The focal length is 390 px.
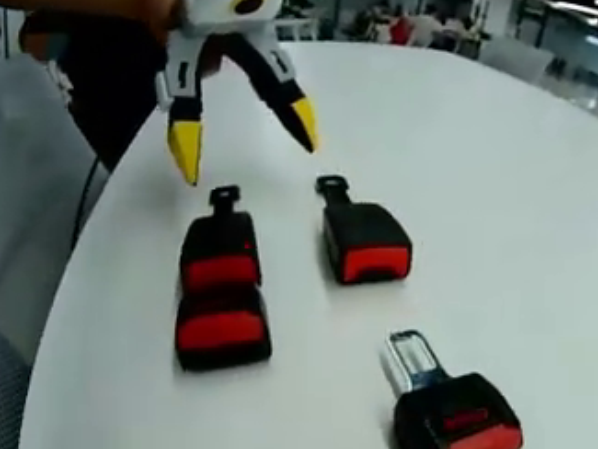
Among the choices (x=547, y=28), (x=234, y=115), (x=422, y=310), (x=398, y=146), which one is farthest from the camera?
(x=547, y=28)

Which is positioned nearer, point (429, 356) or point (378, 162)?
point (429, 356)

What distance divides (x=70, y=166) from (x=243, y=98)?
378mm

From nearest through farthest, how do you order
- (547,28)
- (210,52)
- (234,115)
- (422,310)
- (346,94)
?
(422,310)
(210,52)
(234,115)
(346,94)
(547,28)

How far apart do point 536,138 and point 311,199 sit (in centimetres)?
47.7

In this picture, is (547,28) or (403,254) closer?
(403,254)

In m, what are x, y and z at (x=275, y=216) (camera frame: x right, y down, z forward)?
(-0.020, -0.007, 0.335)

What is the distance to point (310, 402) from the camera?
0.18 metres

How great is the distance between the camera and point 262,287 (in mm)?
258

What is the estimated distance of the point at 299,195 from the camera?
1.199 ft

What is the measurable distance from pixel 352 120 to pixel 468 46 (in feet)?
16.16

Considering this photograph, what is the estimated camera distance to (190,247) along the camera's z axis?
9.64 inches

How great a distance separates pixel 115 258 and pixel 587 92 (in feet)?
20.57

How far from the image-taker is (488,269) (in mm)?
272

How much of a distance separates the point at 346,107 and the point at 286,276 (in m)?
0.44

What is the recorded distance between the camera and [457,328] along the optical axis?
8.74 inches

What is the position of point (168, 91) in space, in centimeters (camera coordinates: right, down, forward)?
(-10.8, -11.2, 29.5)

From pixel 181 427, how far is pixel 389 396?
11.0cm

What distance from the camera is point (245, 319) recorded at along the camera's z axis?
0.645ft

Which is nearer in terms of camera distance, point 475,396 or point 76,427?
point 475,396

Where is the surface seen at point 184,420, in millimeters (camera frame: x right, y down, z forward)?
(-62, 95, 176)

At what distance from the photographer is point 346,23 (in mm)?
5636

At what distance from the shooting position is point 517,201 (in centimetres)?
37.3
